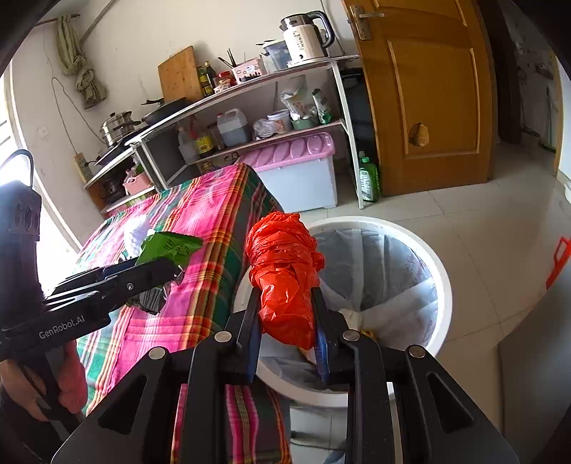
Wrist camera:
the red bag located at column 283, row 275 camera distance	11.5 centimeters.
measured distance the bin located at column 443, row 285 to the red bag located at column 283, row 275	17.8 centimeters.
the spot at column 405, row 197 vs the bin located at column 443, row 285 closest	The bin located at column 443, row 285.
